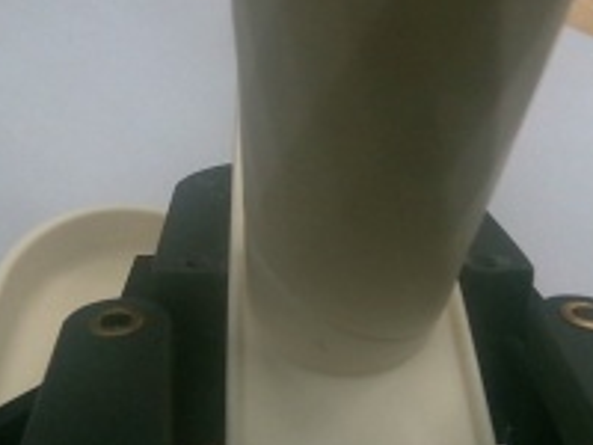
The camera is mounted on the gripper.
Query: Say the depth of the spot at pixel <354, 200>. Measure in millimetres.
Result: Somewhere near 61 mm.
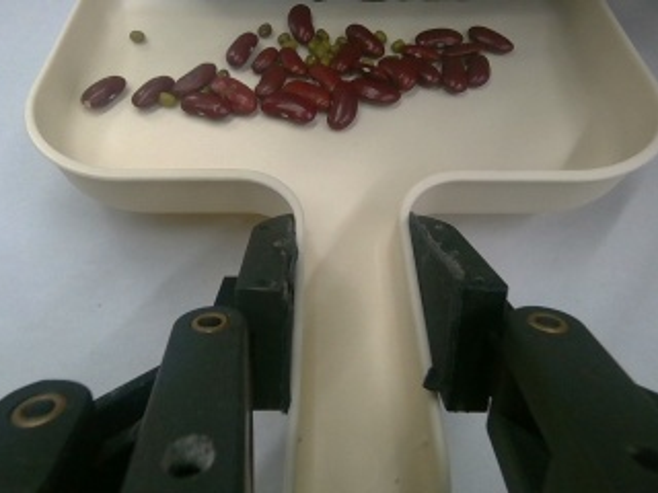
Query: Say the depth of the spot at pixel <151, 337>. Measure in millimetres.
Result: Somewhere near 121 mm.
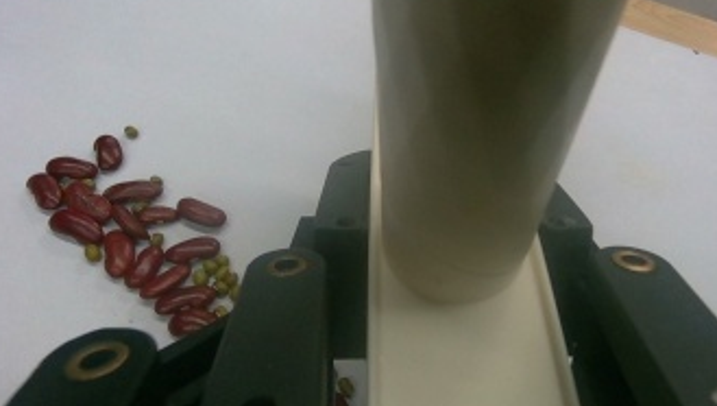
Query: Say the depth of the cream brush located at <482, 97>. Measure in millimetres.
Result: Somewhere near 50 mm.
